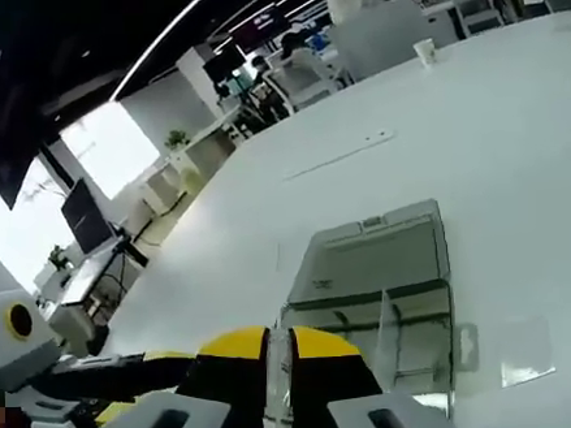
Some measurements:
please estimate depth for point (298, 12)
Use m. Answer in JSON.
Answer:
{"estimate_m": 4.854}
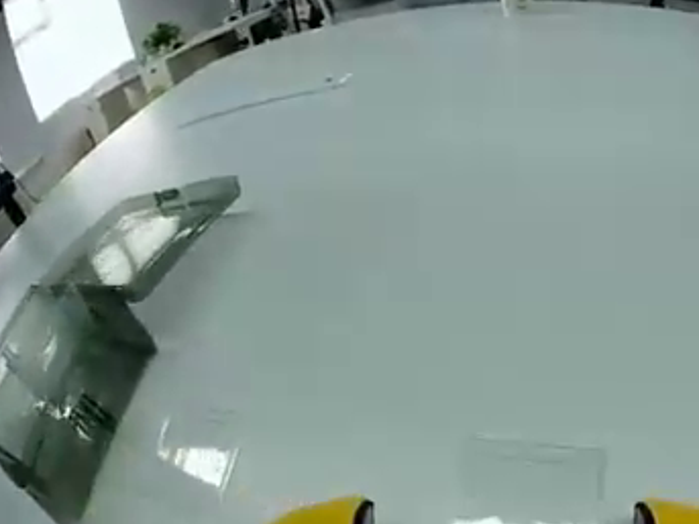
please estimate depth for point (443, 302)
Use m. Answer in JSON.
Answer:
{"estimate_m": 0.186}
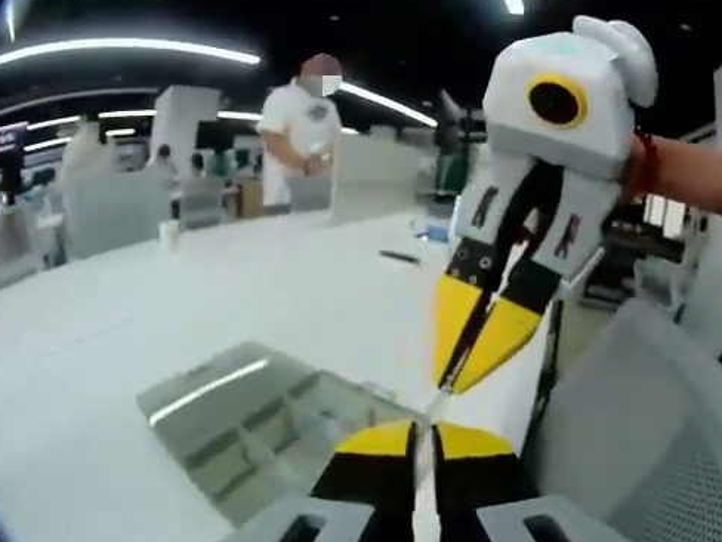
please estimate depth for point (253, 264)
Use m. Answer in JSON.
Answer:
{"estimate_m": 0.721}
